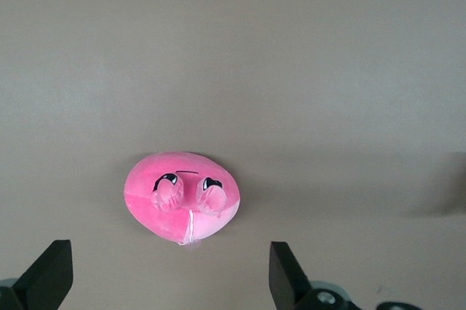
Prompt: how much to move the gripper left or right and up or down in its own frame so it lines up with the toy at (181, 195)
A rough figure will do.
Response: Left by 1 centimeter, then down by 5 centimeters.

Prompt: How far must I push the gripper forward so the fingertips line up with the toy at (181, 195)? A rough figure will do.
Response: Roughly 32 centimeters.

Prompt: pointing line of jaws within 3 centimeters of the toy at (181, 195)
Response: No.

